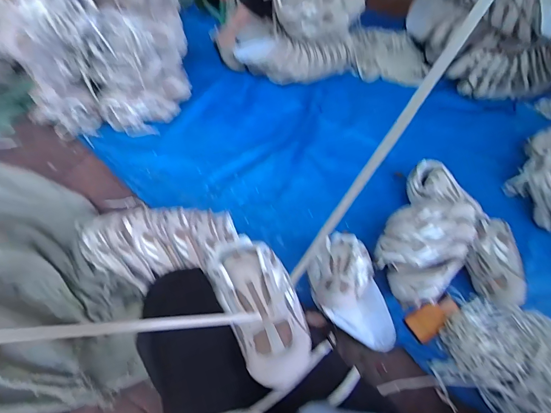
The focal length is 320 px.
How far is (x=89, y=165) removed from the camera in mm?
1058

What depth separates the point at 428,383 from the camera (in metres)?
0.802

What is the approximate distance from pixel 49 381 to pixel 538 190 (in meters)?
1.451

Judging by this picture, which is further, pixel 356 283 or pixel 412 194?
pixel 412 194

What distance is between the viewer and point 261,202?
1.055m

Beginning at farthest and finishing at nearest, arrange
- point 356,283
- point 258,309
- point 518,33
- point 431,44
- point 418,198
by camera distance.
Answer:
point 431,44 → point 518,33 → point 418,198 → point 356,283 → point 258,309

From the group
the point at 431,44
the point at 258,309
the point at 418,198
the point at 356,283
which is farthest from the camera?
the point at 431,44

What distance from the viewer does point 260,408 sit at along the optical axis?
451mm

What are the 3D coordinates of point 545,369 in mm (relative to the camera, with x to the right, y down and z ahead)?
(685, 413, 805)

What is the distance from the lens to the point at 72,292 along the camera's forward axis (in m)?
0.778

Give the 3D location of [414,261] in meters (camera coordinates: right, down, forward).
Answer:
(0.364, 0.143, 0.835)

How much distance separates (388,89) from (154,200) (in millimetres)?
1042

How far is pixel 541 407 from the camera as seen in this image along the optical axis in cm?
75.4

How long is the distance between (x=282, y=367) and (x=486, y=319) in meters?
0.717

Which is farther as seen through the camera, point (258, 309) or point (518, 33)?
point (518, 33)

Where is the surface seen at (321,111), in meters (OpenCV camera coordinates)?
(0.187, -0.385, 1.293)

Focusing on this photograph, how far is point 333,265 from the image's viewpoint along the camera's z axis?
831 mm

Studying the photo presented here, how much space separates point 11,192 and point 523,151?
1.634 metres

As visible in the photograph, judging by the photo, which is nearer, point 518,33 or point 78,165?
point 78,165

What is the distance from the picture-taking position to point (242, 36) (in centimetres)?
140.2

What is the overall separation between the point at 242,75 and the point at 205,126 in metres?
0.332

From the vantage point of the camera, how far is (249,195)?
1.057m

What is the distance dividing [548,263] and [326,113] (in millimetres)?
893
